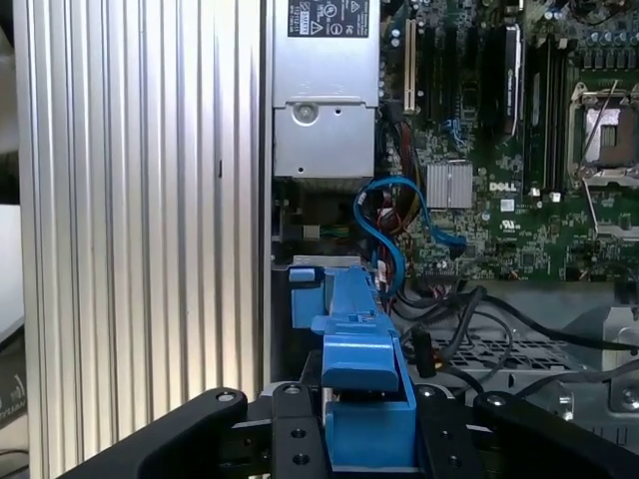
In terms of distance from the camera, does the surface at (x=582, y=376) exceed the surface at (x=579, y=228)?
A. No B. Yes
A

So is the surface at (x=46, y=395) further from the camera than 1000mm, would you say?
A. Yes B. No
B

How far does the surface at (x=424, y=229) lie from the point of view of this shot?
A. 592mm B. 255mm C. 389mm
C

